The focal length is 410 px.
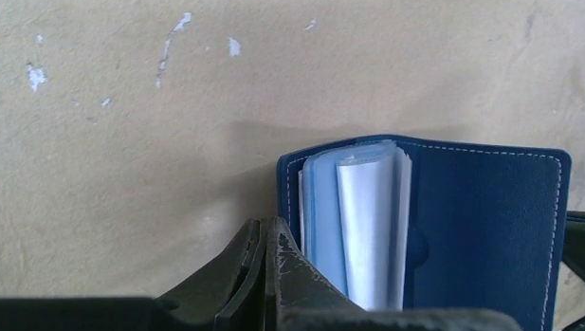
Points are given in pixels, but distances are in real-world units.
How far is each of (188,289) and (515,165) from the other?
13.8cm

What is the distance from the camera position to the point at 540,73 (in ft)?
0.84

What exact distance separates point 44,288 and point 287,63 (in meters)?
0.13

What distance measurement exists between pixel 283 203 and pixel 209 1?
82 millimetres

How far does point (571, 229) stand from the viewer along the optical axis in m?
0.19

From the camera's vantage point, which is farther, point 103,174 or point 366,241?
point 366,241

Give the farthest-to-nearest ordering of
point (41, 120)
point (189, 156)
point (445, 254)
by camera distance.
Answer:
point (445, 254)
point (189, 156)
point (41, 120)

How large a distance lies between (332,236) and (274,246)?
0.06m

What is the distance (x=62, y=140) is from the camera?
14.0 cm

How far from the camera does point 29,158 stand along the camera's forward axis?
0.14 meters

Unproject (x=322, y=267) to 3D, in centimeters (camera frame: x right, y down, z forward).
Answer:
(1.2, 4.1, 16.3)

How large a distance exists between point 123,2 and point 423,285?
17.3 centimetres

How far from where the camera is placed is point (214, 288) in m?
0.08

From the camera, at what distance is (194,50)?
156 millimetres

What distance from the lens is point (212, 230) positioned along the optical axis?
173 millimetres

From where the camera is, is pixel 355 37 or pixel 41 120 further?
pixel 355 37

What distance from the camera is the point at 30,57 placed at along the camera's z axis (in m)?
0.13

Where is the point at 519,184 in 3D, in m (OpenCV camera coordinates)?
(0.090, 0.008, 0.162)

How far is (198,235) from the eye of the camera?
0.17 meters

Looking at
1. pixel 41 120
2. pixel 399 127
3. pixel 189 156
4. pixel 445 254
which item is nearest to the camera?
pixel 41 120

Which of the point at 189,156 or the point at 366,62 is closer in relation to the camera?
the point at 189,156

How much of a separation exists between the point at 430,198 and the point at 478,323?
6.32 inches

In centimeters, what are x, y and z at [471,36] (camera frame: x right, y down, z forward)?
(9.8, -7.1, 22.2)
